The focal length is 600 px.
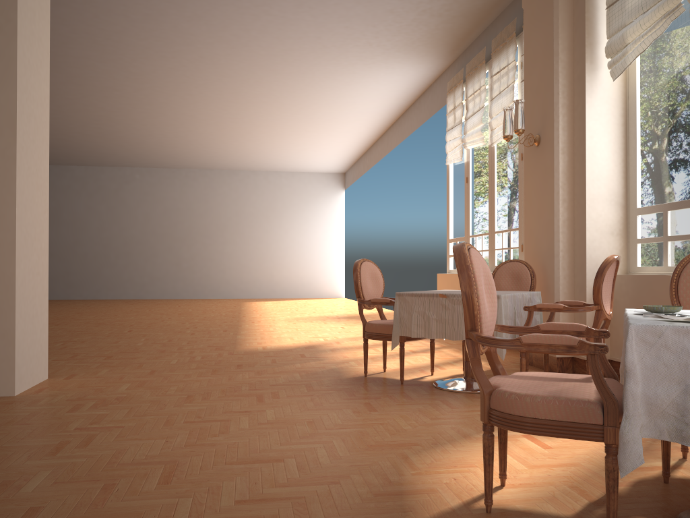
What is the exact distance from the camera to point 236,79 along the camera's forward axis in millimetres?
9858

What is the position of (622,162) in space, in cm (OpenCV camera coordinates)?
(220, -82, 473)

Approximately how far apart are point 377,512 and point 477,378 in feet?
1.87

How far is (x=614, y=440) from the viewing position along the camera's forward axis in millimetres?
1769

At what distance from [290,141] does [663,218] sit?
440 inches

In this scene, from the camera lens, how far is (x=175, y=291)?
18.3 metres

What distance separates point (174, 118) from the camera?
12.4m

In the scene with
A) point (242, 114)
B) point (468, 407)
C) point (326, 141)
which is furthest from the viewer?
point (326, 141)

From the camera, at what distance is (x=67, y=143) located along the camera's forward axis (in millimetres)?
14755

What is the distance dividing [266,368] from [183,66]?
6029mm

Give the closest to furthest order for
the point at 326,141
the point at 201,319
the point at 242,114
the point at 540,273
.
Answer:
the point at 540,273 → the point at 201,319 → the point at 242,114 → the point at 326,141

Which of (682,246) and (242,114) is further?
(242,114)

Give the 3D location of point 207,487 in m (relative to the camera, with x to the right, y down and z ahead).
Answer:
(-0.52, 0.84, 2.27)

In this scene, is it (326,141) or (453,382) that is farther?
(326,141)

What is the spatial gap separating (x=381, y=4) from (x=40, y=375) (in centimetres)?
545

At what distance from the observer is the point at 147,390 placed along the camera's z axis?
13.6ft

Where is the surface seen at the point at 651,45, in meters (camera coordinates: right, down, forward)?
(2.29, -1.65, 4.46)

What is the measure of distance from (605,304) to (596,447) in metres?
1.23

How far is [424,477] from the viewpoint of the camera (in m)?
2.38

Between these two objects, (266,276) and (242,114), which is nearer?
(242,114)

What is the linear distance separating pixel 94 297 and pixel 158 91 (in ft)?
30.9

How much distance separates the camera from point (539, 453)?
8.86 feet

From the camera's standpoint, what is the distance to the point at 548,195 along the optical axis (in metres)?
4.95
